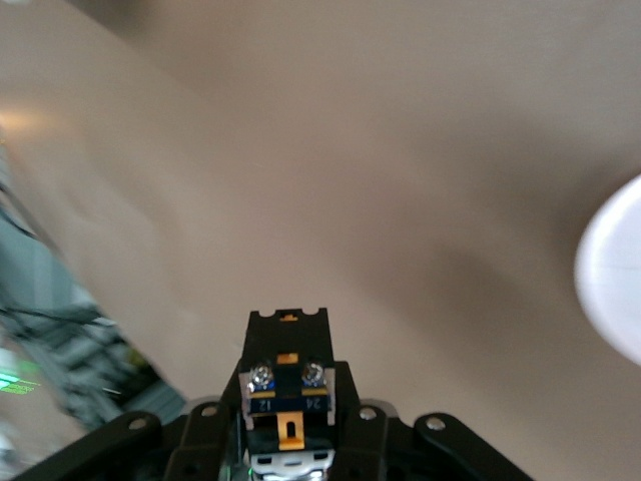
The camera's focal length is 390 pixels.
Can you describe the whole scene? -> Dark gripper arms reach in from the bottom and hold a small black component with orange details and shiny screws. Behind it is a blurry beige surface, with a bright white round shape at the right edge. On the left are blurry grey-blue shapes, dark cables and a green glow.
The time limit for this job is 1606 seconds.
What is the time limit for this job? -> The time limit is 1606 seconds.
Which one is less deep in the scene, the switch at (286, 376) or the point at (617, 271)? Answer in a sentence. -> Looking at the switch at (286, 376) and the point at (617, 271), what sits nearer the lens is the switch.
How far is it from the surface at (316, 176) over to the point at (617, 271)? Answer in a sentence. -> The distance separating the surface at (316, 176) and the point at (617, 271) is roughly 28.3 cm.
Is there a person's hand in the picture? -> No, none is visible.
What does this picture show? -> A black gripper at the bottom holds a small black part with orange pieces and two metal screws, in front of a plain beige surface.
